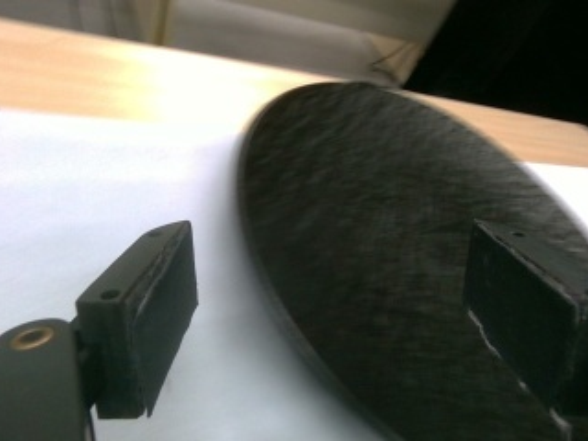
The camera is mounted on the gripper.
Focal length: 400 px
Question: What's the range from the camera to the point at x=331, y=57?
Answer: 1.914 m from the camera.

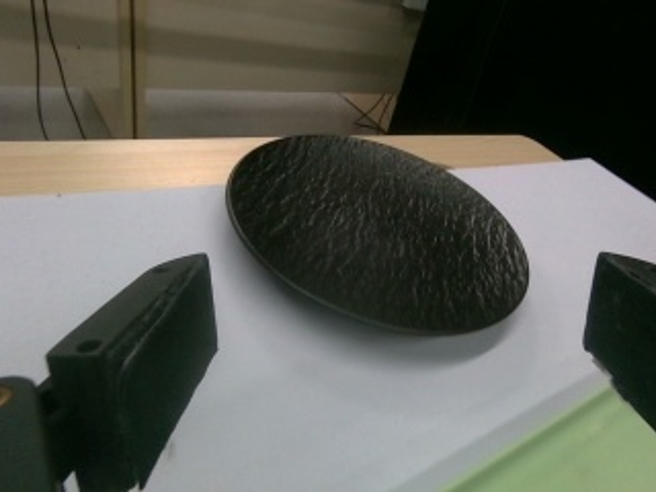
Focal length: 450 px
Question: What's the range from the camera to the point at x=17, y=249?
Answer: 0.231 m from the camera.

